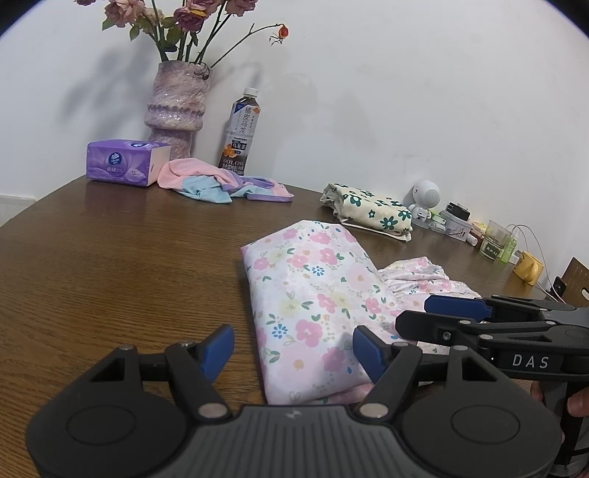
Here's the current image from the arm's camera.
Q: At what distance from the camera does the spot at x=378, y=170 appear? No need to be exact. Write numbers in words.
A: seventy centimetres
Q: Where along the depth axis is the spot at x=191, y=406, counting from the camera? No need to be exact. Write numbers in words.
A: six centimetres
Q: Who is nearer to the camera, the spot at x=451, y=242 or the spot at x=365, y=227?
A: the spot at x=365, y=227
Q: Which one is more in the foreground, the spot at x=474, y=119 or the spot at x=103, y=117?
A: the spot at x=103, y=117
